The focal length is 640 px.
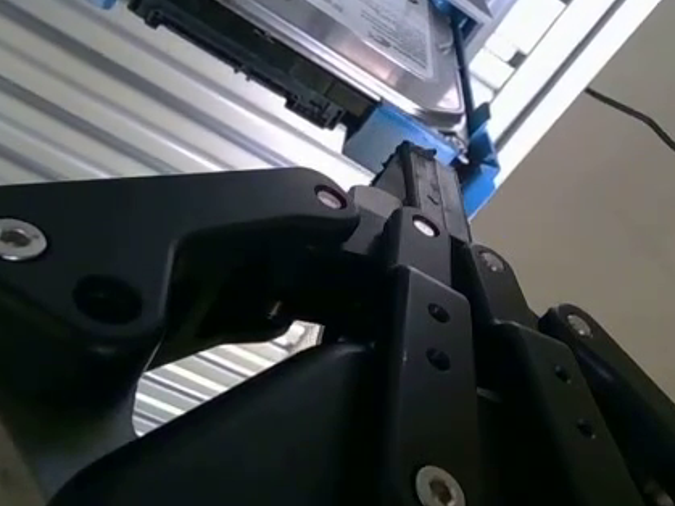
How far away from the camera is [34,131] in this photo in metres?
0.357

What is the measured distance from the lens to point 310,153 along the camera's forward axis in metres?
0.351

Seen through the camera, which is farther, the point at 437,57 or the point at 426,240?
the point at 437,57

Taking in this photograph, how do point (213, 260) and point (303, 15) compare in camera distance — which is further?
point (303, 15)

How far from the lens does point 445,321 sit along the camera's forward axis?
0.307 ft

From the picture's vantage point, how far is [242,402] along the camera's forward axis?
7.7 centimetres

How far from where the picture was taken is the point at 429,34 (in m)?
0.221

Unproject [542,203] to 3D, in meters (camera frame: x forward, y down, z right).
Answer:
(1.281, -0.101, 0.422)

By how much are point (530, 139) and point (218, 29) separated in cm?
22.0

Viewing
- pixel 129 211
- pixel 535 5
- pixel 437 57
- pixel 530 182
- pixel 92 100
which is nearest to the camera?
pixel 129 211

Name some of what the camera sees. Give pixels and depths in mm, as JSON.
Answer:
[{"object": "disk", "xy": [351, 0], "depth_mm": 198}]

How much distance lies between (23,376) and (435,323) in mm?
51

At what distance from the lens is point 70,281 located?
0.073 m

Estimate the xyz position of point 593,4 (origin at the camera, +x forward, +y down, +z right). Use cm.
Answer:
(29.0, -12.0, 12.4)

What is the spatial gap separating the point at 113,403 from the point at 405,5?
0.195 metres

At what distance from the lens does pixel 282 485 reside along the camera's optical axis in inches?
2.73

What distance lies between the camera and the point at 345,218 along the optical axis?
10.8 centimetres
